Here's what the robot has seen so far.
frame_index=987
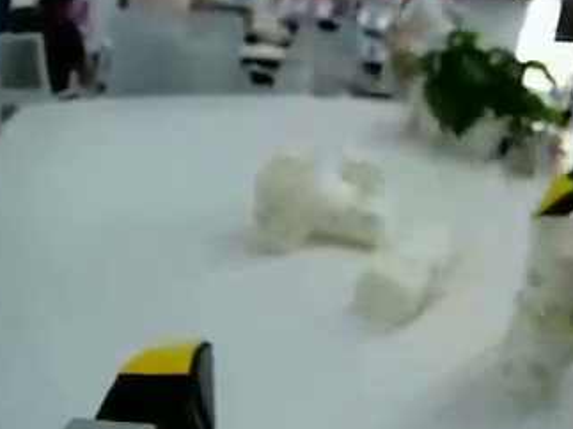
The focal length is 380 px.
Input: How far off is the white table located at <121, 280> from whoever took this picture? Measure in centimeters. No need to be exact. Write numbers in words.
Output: thirty-four centimetres
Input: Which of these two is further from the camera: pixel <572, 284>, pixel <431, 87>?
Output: pixel <431, 87>
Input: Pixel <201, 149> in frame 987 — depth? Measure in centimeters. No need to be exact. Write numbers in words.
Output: sixty-eight centimetres
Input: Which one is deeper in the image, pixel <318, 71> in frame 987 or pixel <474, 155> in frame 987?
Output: pixel <318, 71> in frame 987
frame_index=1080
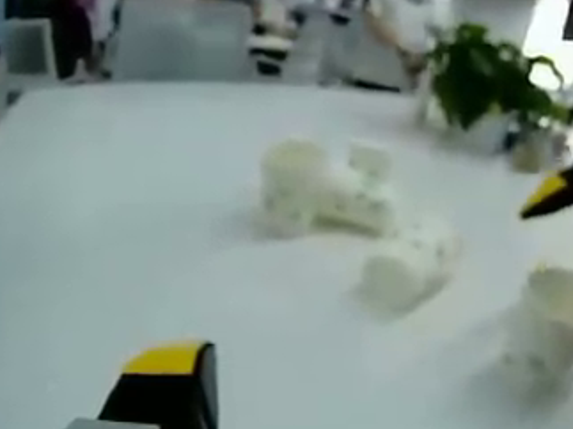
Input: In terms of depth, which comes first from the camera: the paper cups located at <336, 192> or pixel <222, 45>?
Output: the paper cups located at <336, 192>
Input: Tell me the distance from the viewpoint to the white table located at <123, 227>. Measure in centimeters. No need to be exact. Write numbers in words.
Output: thirty-nine centimetres
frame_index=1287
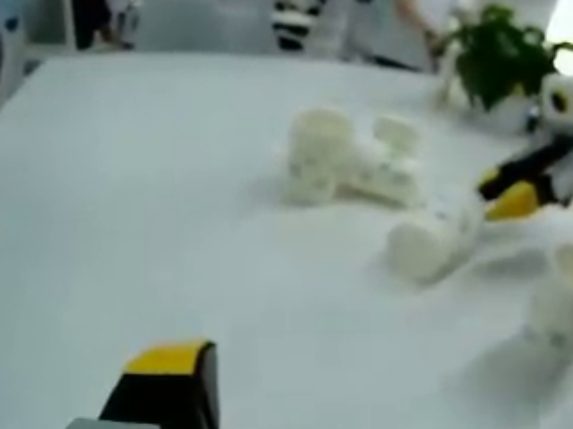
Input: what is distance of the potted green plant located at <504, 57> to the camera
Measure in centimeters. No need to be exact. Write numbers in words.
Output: sixty-four centimetres
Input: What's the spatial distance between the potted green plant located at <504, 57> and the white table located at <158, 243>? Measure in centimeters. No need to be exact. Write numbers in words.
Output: seventy-three centimetres
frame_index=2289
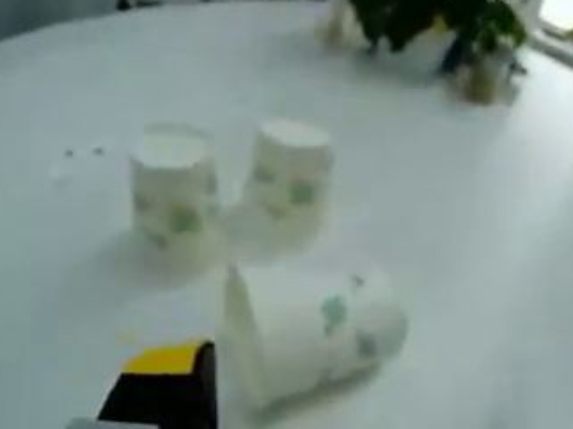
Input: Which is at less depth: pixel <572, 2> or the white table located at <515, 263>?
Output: the white table located at <515, 263>
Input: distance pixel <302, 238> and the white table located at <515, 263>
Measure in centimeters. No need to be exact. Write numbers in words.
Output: nineteen centimetres
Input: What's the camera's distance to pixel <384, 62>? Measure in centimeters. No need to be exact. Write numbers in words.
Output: sixty-seven centimetres
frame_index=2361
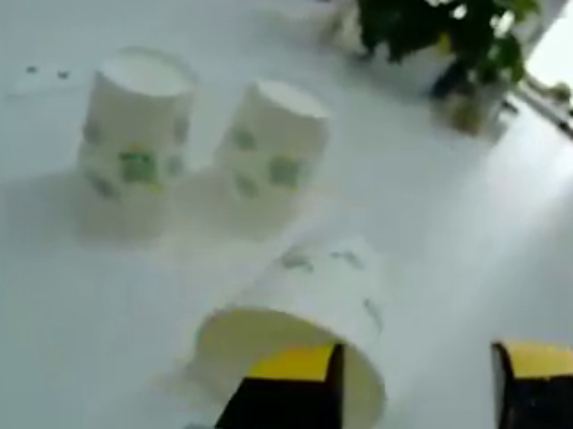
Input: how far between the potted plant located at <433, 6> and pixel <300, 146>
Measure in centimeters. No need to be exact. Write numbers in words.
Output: forty-four centimetres
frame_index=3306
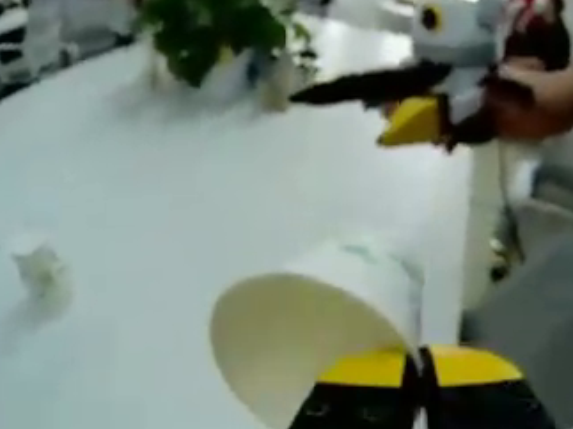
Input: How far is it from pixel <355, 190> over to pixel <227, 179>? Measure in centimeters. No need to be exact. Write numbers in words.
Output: twenty centimetres
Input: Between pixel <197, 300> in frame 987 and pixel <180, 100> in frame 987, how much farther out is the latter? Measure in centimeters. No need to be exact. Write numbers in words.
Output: seventy-one centimetres
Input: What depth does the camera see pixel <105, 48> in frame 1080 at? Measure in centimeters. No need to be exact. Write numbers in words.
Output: two hundred seventeen centimetres
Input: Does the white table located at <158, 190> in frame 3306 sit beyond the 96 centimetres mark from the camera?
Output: nope
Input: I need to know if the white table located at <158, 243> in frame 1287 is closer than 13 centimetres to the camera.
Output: nope
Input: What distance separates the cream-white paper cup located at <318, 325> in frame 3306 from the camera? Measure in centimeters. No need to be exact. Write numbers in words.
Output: ten centimetres
